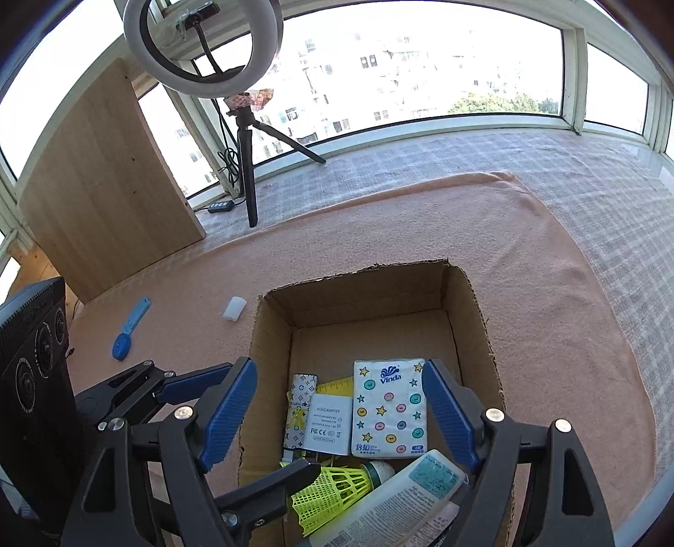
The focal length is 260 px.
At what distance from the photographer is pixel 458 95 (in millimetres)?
403

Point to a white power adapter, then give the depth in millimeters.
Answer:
(329, 423), 177 millimeters

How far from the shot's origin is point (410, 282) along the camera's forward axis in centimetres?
20.9

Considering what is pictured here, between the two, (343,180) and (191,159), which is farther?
(191,159)

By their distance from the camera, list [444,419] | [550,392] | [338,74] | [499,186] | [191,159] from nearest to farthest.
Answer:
1. [444,419]
2. [550,392]
3. [499,186]
4. [338,74]
5. [191,159]

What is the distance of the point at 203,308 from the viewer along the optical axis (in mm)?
326

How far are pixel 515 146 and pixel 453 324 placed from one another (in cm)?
44.0

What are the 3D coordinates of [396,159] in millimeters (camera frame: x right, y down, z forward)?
(104, -237, 413)

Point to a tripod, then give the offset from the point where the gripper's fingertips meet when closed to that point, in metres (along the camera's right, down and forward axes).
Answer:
(249, 168), offset (-0.142, -0.231, 0.232)

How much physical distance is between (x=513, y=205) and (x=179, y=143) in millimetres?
621

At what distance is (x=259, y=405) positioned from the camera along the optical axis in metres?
0.182

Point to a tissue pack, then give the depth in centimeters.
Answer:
(390, 408), 16.7 centimeters

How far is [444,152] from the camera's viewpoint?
398 mm

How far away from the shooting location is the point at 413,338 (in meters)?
0.224

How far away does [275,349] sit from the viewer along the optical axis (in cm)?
22.4

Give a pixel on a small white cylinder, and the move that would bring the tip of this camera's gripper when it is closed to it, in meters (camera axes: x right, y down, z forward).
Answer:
[235, 309], offset (-0.125, -0.015, 0.166)

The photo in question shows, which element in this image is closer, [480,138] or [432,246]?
[432,246]

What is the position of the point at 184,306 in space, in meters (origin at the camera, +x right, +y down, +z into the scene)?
(-0.230, 0.022, 0.340)

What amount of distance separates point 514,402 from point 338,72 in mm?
578

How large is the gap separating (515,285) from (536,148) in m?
0.388

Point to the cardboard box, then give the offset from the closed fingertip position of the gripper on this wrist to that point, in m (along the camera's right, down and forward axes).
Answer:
[358, 274], offset (0.015, -0.050, 0.074)

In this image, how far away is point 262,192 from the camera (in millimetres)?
463

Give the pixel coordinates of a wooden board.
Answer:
(105, 189)
